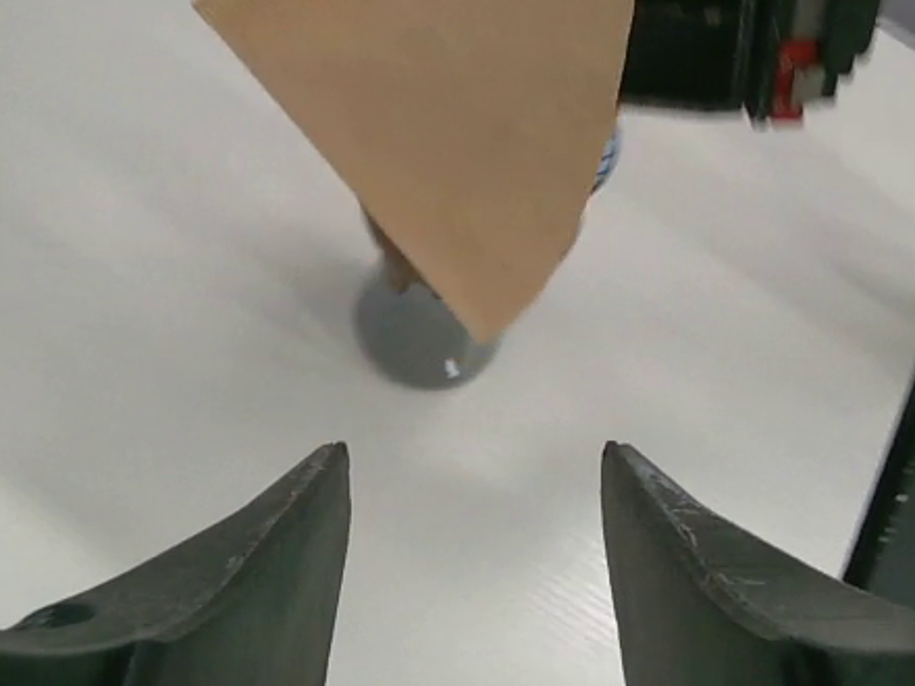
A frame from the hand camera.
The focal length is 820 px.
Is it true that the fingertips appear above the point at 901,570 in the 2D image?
Yes.
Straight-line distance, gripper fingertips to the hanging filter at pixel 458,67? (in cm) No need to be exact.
Estimated at 10 centimeters.
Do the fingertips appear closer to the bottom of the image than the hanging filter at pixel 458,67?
Yes.
